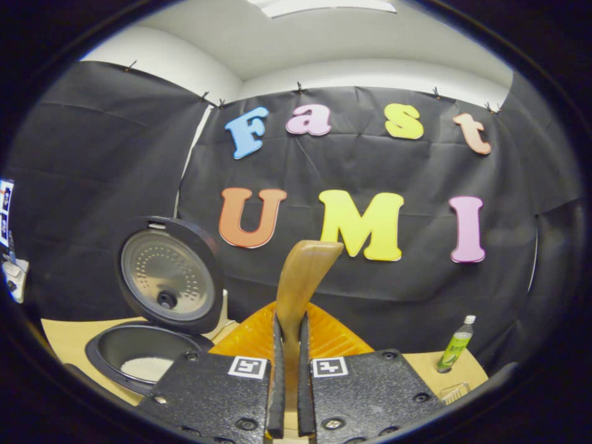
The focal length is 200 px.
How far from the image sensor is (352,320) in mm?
663

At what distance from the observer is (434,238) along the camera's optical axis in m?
0.64

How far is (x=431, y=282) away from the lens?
600mm

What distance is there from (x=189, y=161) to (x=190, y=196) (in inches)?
9.89

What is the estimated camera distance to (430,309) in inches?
22.54

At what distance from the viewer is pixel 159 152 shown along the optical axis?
31.27 inches

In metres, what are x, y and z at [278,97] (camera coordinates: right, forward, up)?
(-0.093, 0.941, 0.828)

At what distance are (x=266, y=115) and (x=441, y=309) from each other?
135.5cm

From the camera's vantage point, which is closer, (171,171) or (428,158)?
(428,158)

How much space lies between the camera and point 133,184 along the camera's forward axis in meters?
0.69

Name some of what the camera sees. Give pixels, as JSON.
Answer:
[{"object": "rice cooker", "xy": [139, 361]}, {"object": "green bottle", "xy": [454, 343]}]

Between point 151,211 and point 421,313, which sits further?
point 151,211

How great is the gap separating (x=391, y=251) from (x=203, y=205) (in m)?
0.88

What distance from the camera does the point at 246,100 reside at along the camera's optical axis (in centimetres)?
99.5

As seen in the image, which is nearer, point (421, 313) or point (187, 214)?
point (421, 313)

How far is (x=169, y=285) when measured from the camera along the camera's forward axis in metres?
0.28

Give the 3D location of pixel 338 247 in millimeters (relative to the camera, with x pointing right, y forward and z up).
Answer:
(23, 106, -16)

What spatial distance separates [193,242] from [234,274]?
23.21 inches
